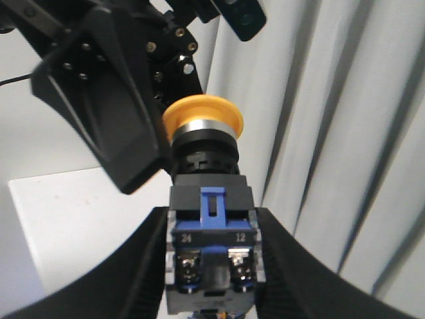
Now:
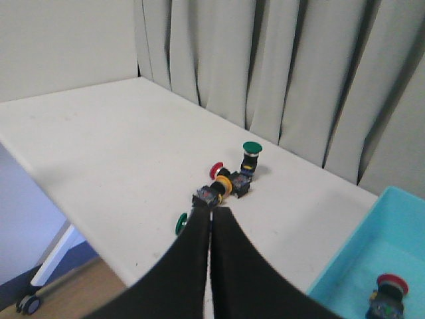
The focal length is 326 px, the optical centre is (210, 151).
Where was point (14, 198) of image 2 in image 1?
[27, 267]
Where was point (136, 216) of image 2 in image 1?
out of view
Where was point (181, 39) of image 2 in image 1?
hidden
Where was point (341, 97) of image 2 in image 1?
[352, 234]
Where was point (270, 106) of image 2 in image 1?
[282, 223]
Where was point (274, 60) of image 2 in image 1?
[289, 182]
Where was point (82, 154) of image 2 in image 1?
[92, 248]
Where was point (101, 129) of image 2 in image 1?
[117, 220]
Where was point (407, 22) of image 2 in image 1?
[419, 184]
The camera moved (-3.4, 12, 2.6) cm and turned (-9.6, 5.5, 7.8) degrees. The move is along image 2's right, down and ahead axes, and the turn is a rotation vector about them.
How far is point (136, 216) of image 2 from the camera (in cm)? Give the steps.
Match in image 1: out of view, so can't triangulate
Depth by eye ≈ 54.2 cm
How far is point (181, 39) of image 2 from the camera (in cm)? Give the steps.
Match in image 1: hidden, so can't triangulate
Depth by eye ≈ 85.2 cm
